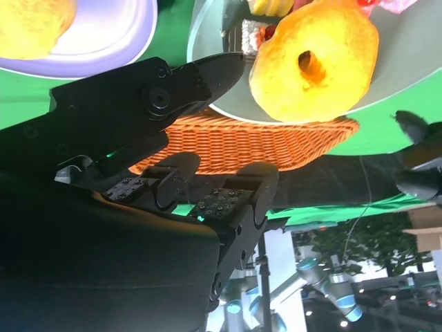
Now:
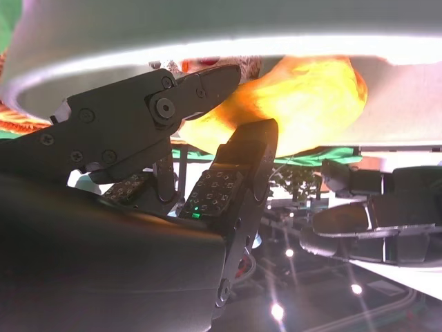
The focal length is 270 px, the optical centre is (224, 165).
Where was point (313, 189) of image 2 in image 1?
[410, 257]
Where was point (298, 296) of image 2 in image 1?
out of view
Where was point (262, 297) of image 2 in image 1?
out of view
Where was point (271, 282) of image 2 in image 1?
out of view
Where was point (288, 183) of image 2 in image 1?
[376, 255]
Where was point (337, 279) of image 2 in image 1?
out of view
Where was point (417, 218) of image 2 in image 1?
out of view
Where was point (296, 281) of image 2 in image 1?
out of view
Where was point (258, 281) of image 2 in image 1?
out of view
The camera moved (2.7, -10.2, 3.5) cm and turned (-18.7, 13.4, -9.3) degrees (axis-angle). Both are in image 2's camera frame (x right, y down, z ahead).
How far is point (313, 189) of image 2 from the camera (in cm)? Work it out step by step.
Match in image 1: (410, 257)
Lens distortion: small
With the camera's turn undone = (410, 257) rotated by (18.7, -13.4, 9.3) degrees = (313, 180)
Disparity in y = 180 - 189 = -9 px, too small to triangulate
Depth by eye ≈ 428.2 cm
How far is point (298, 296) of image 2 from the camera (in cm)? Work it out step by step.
Match in image 1: out of view, so can't triangulate
Depth by eye ≈ 381.5 cm
